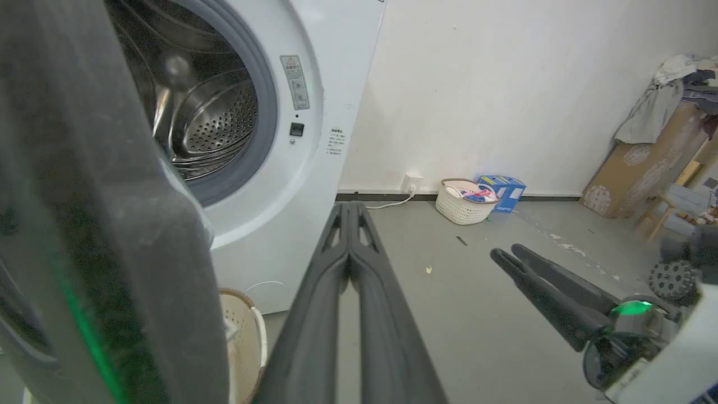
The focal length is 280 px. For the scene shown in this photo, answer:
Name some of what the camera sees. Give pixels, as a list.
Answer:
- door (100, 224)

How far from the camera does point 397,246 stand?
108.5 centimetres

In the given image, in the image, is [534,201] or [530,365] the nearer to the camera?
[530,365]

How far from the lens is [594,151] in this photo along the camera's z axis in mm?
1986

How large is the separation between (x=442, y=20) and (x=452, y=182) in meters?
0.770

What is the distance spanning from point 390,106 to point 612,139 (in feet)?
6.594

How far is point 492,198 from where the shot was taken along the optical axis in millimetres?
1400

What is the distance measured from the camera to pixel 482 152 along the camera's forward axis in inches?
57.90

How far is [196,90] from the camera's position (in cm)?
66.3

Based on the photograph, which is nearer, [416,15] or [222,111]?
[222,111]

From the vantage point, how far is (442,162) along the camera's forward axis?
4.563 feet

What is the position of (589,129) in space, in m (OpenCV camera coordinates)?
(1.577, -0.447, 1.796)

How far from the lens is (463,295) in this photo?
0.933 metres

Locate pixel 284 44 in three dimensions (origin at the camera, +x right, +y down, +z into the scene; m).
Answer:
(-0.102, -0.214, 0.383)

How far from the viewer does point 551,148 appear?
5.664ft

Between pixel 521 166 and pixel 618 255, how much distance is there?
0.751 metres

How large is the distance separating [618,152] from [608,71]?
2.485 ft

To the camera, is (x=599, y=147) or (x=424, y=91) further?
(x=599, y=147)
